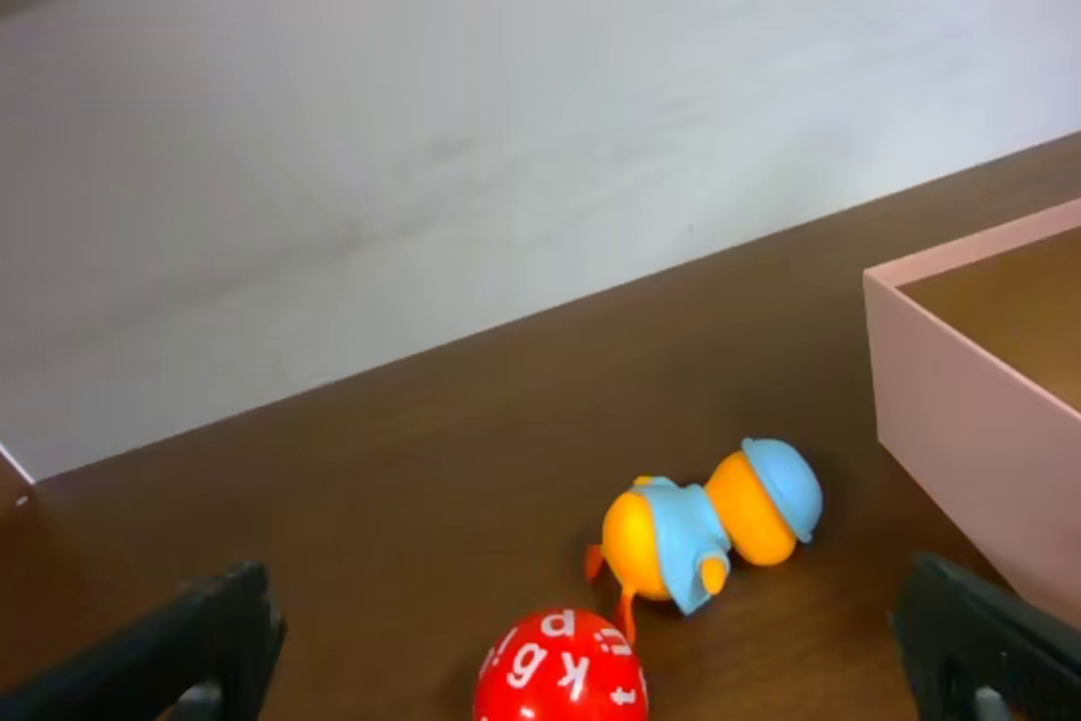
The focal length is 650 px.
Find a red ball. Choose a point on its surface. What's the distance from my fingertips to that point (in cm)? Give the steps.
Where the fingertips would meet: pixel (587, 592), depth ≈ 9.5 cm
Red ball: pixel (561, 673), depth ≈ 21.2 cm
Ahead = object depth - fingertip depth = 21.2 - 9.5 = 11.7 cm
Right of the fingertips ≈ -1.0 cm
Down from the fingertips ≈ 6.8 cm
Distance = √(ahead² + right² + down²) = √(11.7² + (-1.0)² + 6.8²) = 13.6 cm
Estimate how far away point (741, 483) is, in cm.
29.1
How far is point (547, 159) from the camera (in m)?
0.567
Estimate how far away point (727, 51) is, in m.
0.543
